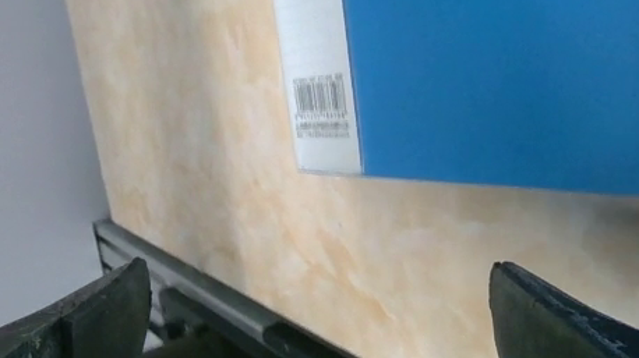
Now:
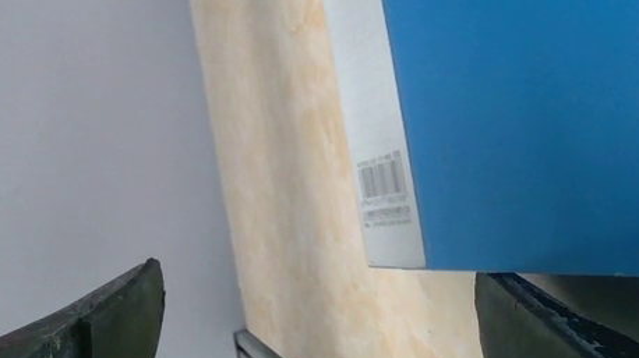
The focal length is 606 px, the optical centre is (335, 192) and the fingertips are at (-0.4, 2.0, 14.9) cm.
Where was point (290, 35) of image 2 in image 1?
out of view
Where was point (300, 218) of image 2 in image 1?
[192, 115]
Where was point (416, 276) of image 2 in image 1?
[329, 178]
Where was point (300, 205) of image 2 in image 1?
[193, 103]
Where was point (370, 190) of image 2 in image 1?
[305, 104]
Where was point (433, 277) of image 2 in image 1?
[348, 181]
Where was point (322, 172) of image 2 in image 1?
[224, 74]
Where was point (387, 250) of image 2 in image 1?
[319, 158]
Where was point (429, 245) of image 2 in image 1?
[366, 157]
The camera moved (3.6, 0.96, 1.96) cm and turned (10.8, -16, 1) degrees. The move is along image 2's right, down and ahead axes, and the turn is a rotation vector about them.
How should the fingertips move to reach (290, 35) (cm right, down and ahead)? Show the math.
Match in image 1: out of view, so can't triangulate
Estimated depth ≈ 29.8 cm
Right of the camera = (x - centre x) * depth / focal length = (290 - 335) * 29.8 / 606 = -2.2 cm
Down from the camera = (y - centre y) * depth / focal length = (35 - 192) * 29.8 / 606 = -7.7 cm
From the fingertips = (right, down, depth) - fingertips = (-2.2, -7.7, 29.8) - (-0.4, 2.0, 14.9) = (-1.8, -9.7, 14.9) cm
Is that point where the fingertips would close? no
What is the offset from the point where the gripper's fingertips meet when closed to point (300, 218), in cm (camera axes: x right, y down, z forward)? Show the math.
Match in image 1: (192, 115)
Lens distortion: small
Without the rotation = (192, 115) rotated by (-10.8, 16, -1) degrees = (364, 232)
Shift in x = 364 - 300 = 64 px
Pixels from centre = 364 - 335 = 29 px
Depth = (focal length * move right - pixels from centre * move ahead) / shift = (606 * 3.6 - 29 * 1.96) / 64 = (2181.6 - 56.84) / 64 = 2124.76 / 64 = 33.2 cm
Right of the camera = (x - centre x) * depth / focal length = (300 - 335) * 33.2 / 606 = -1.9 cm
Down from the camera = (y - centre y) * depth / focal length = (218 - 192) * 33.2 / 606 = 1.4 cm
From the fingertips = (right, down, depth) - fingertips = (-1.9, 1.4, 33.2) - (-0.4, 2.0, 14.9) = (-1.5, -0.6, 18.3) cm
Is that point where the fingertips would close? no
